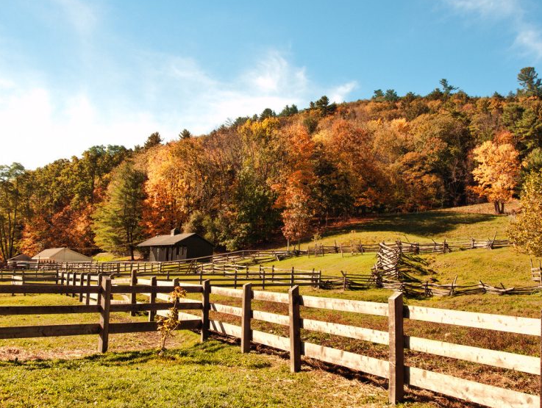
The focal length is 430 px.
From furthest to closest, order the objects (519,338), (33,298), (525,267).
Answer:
(525,267), (33,298), (519,338)

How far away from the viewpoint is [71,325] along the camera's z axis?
9.02 metres

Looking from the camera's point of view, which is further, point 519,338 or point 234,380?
point 519,338

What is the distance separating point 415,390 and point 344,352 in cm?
128

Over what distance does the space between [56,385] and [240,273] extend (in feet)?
92.6

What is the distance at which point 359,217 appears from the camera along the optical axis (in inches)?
2790

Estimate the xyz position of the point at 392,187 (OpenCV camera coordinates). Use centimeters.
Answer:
(1963, -272, 6841)

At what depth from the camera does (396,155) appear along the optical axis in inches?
3009

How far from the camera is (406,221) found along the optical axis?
203 feet

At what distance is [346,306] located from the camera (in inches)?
292

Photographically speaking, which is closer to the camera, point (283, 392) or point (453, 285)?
point (283, 392)

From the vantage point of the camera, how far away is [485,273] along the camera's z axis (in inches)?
1246

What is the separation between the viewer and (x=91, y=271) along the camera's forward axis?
44.3 metres

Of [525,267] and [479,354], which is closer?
[479,354]

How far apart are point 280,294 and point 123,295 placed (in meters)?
10.5

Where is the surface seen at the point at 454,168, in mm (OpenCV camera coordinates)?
(33789, -6493, 77855)

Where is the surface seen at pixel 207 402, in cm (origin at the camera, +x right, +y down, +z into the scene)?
(-92, 289, 618)

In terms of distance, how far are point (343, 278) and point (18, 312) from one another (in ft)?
73.6

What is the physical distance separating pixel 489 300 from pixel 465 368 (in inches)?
620

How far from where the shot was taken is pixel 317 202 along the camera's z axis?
6594 centimetres

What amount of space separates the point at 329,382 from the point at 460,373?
8.59ft

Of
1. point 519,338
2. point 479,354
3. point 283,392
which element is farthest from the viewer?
point 519,338

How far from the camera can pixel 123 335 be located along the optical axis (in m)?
12.1
